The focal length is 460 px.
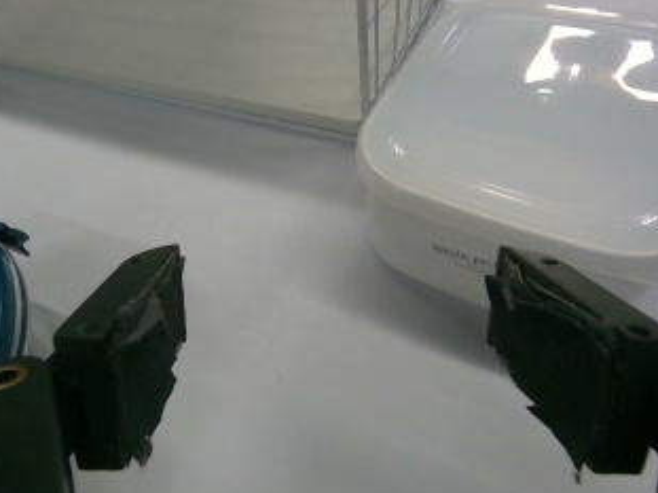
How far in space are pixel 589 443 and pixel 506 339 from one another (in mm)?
25

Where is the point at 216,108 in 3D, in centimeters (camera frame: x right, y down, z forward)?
(-7.1, -8.7, 28.7)

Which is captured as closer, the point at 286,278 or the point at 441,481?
the point at 441,481

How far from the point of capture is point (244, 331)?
0.202 meters

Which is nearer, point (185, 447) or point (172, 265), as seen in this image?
point (172, 265)

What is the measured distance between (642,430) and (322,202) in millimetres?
184

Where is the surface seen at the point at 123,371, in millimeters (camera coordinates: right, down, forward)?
(-31, 19, 67)

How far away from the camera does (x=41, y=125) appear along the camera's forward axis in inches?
11.99

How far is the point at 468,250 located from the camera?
0.163 meters

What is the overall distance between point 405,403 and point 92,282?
0.161 meters

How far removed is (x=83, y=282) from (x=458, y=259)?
180mm

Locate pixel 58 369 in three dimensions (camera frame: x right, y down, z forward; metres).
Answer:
(-0.040, 0.018, 0.064)

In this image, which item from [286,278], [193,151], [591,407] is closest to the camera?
[591,407]

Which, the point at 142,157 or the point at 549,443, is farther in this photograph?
the point at 142,157

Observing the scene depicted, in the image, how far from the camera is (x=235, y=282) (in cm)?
21.7

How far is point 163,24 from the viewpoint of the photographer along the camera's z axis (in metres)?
0.335

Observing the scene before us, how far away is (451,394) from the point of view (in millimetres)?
179

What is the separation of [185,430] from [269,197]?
0.123m

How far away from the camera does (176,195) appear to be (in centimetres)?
25.4

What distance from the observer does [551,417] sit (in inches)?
3.29

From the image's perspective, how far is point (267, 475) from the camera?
6.57 inches

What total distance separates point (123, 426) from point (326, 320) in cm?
13.7

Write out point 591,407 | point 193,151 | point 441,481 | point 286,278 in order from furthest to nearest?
point 193,151, point 286,278, point 441,481, point 591,407
